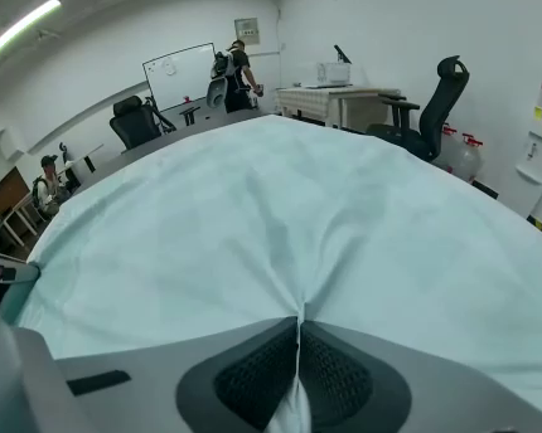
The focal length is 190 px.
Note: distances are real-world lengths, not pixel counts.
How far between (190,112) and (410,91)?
2.561 m

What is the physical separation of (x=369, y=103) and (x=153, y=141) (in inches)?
93.63

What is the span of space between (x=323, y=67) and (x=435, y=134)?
1.195 metres

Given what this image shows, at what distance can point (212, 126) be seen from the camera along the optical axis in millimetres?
684

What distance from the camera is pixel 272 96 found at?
12.227ft

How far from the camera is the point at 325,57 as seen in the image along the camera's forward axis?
2.282 meters

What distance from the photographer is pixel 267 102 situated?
12.393ft

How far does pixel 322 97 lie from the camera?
1.437 meters

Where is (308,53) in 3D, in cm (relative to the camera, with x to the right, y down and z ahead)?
(50.6, -267.8, 256.3)

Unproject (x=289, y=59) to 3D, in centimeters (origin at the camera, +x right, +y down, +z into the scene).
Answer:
(24.7, -299.4, 308.7)

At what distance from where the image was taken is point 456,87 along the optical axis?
0.702m

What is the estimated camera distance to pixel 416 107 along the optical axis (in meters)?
0.868

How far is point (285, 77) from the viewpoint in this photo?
3.430 metres

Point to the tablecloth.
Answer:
(294,254)

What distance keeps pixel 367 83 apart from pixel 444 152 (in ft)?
4.410
